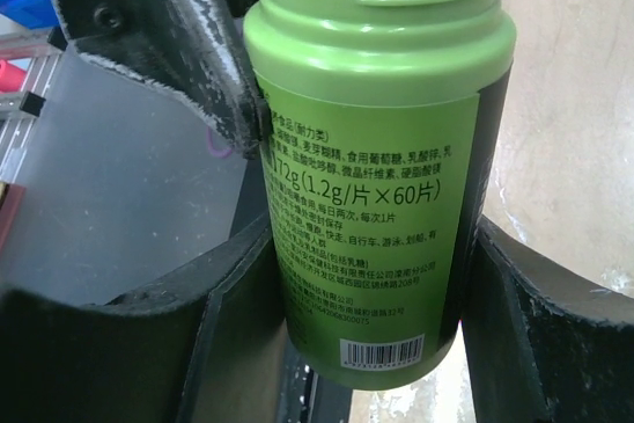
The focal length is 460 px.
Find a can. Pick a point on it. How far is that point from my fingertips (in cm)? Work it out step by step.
Where the fingertips would meet: pixel (375, 211), depth ≈ 14.9 cm
Can: pixel (378, 33), depth ≈ 6.8 cm
Ahead = object depth - fingertip depth = 6.8 - 14.9 = -8.1 cm
Right of the fingertips ≈ 0.1 cm
Down from the fingertips ≈ -3.6 cm
Distance = √(ahead² + right² + down²) = √((-8.1)² + 0.1² + (-3.6)²) = 8.9 cm
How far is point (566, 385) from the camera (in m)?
0.062
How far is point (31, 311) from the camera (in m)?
0.038
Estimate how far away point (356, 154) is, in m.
0.077
